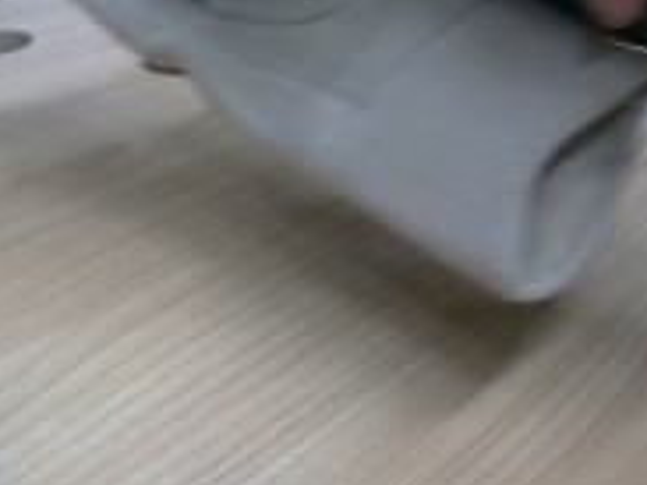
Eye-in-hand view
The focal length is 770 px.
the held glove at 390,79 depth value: 0.196 m
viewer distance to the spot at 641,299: 0.230 m
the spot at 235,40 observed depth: 0.215 m
